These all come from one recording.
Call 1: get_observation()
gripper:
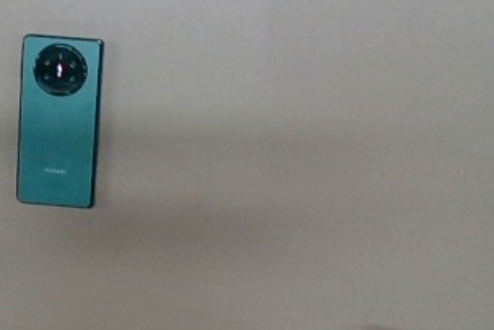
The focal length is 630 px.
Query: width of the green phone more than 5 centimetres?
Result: yes
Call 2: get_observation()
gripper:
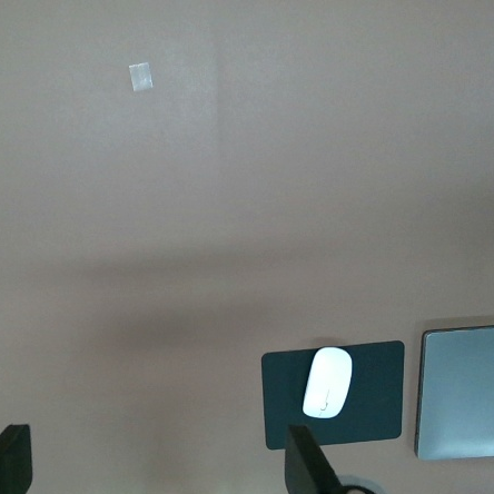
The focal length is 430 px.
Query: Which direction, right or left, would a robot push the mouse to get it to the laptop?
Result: right
